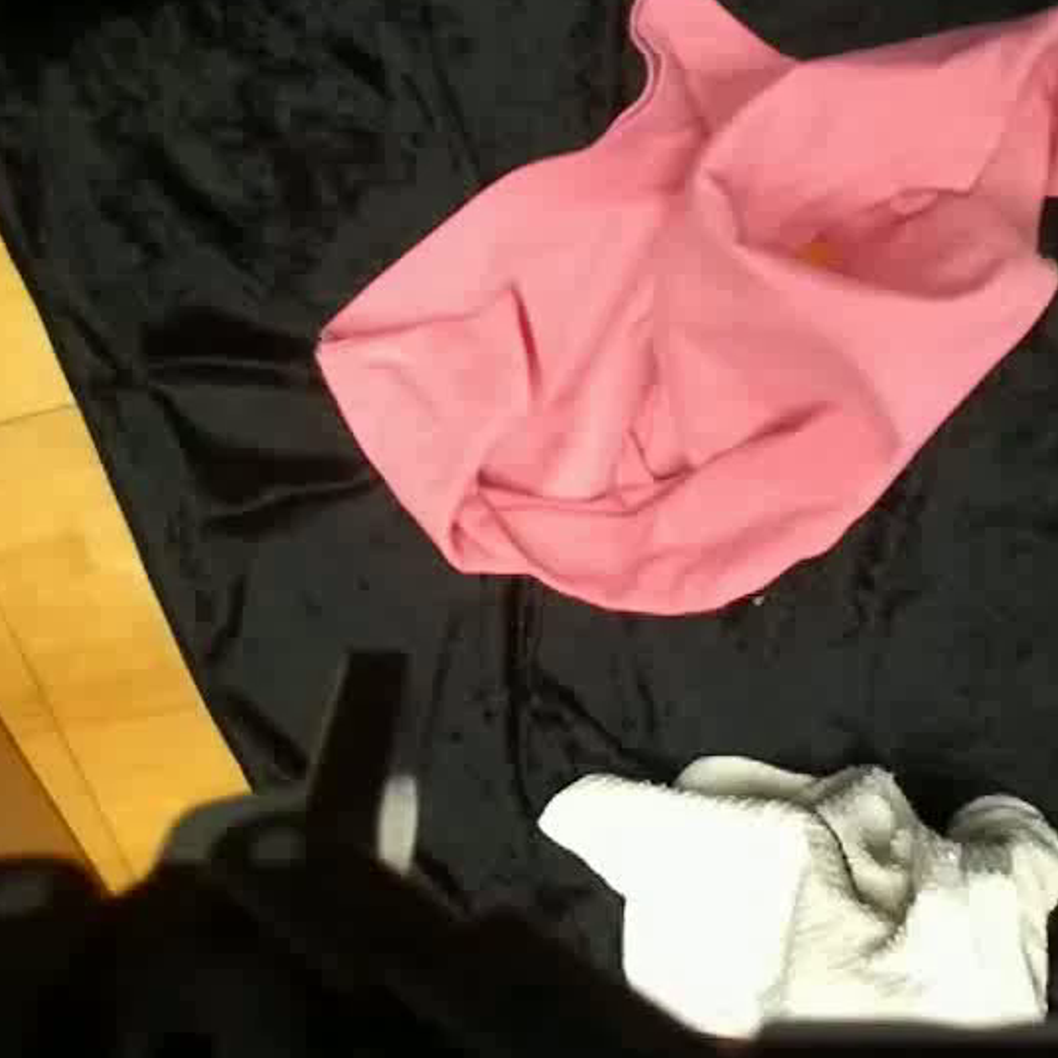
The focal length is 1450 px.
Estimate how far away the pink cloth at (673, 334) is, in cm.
52.0
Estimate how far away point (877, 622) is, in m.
0.600
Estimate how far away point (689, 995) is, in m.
0.670
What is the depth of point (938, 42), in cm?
47.5
